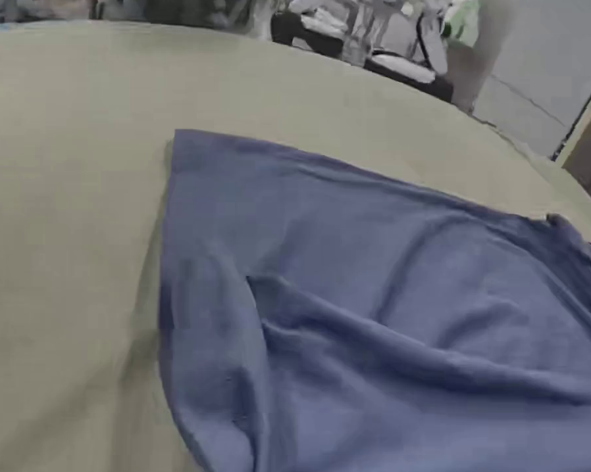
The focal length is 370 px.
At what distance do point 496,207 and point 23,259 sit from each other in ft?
1.747

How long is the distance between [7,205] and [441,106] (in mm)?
997

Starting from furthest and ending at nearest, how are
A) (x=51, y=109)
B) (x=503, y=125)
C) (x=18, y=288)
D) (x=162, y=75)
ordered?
1. (x=503, y=125)
2. (x=162, y=75)
3. (x=51, y=109)
4. (x=18, y=288)

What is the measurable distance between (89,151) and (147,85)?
0.200 m

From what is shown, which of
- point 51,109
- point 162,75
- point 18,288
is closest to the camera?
point 18,288

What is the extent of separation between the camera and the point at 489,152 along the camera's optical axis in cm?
74.7

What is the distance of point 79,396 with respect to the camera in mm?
140

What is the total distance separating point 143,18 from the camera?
3.278 ft

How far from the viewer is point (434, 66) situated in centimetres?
284.5

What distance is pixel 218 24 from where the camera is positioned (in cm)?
103.9

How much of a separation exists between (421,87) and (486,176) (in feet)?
8.405

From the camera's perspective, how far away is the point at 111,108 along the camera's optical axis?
0.367m

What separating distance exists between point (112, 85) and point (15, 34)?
53.2 centimetres

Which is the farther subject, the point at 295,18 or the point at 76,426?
the point at 295,18

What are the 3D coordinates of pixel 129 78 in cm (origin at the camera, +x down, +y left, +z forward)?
(-22.7, 21.2, 45.8)

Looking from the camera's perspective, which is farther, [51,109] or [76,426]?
[51,109]

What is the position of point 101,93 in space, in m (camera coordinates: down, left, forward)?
(-0.186, 0.223, 0.400)

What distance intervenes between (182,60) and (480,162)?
1.757 feet

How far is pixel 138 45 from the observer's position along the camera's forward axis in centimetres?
62.3

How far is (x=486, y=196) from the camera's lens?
507mm

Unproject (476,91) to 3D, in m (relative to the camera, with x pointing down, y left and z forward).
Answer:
(-1.322, -1.577, 2.966)

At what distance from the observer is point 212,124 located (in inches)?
15.23
